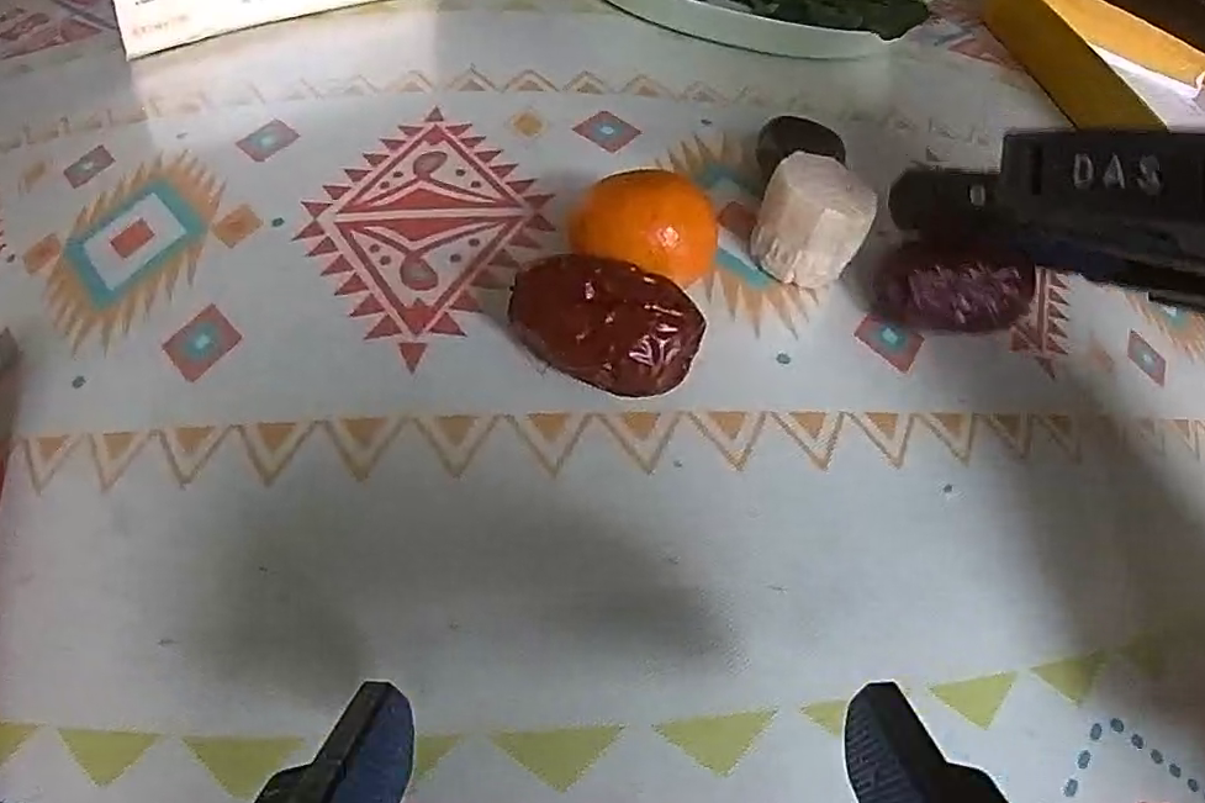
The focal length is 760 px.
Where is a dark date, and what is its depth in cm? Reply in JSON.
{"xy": [603, 321], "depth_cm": 15.9}
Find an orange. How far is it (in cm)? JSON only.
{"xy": [644, 216], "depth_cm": 16.8}
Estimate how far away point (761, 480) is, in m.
0.172
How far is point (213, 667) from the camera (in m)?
0.132
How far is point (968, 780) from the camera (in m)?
0.085
